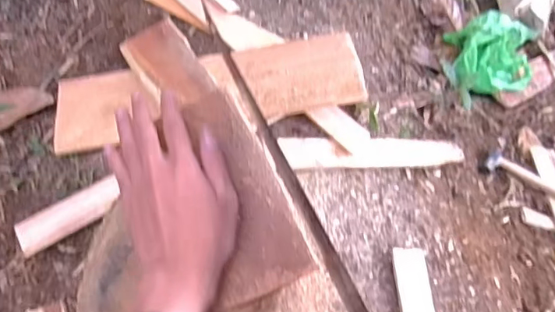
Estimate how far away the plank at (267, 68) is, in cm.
69.1
